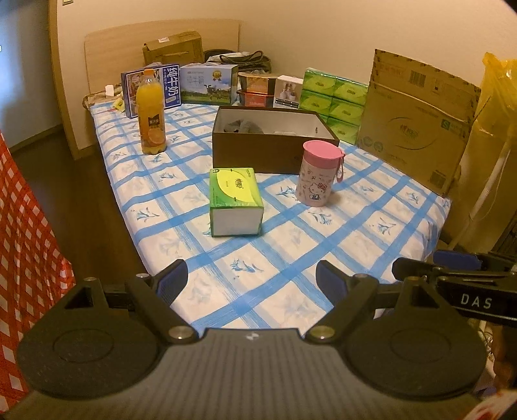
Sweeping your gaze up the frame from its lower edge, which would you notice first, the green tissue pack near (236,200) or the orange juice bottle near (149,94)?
The green tissue pack
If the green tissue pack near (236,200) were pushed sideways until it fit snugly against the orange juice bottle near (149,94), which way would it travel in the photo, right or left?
Left
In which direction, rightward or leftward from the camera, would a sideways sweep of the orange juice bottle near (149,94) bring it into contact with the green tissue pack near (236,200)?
Rightward
